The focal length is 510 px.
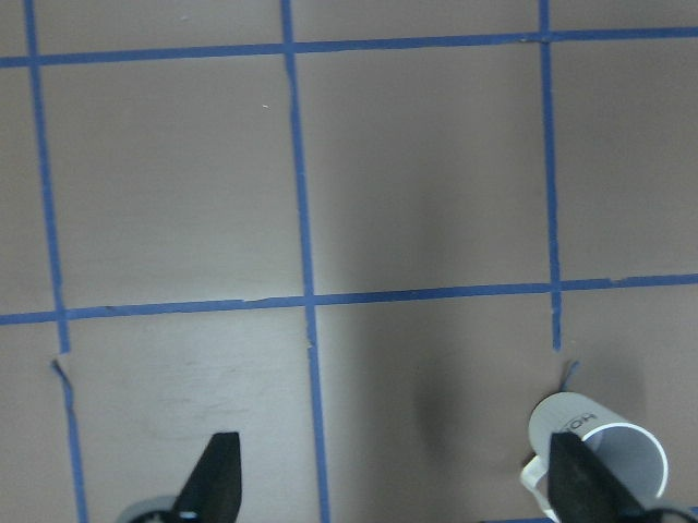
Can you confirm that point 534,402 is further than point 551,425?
Yes

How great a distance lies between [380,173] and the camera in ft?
1.59

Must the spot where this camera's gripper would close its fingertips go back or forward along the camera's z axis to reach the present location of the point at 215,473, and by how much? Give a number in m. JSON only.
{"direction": "back", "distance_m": 0.038}

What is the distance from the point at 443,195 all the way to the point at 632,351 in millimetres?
242

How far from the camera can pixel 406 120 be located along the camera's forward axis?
481 mm

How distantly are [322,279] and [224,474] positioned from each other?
14.26 inches

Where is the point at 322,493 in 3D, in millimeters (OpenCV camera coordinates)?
(-29, 227, 499)

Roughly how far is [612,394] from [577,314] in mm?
89

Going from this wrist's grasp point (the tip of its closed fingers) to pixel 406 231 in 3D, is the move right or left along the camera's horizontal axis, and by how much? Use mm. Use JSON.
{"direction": "right", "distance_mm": 40}

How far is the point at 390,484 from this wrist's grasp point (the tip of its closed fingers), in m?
0.38

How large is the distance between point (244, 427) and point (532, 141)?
39.3 cm

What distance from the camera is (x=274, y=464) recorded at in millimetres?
497

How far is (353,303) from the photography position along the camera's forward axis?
0.49 metres

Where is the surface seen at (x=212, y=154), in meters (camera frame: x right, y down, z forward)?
(-0.132, -0.104, 0.479)

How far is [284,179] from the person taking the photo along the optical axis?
0.48m

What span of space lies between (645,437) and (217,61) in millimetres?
496

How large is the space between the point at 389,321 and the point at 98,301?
280 millimetres

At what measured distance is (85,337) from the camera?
486mm

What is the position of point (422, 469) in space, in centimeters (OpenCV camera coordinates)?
(7.0, 20.4, 50.1)

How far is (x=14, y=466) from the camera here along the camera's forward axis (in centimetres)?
49.2

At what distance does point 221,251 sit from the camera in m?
0.48

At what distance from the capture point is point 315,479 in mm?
499

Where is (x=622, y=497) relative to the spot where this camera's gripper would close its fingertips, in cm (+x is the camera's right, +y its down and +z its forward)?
(4.7, -0.6, -4.9)
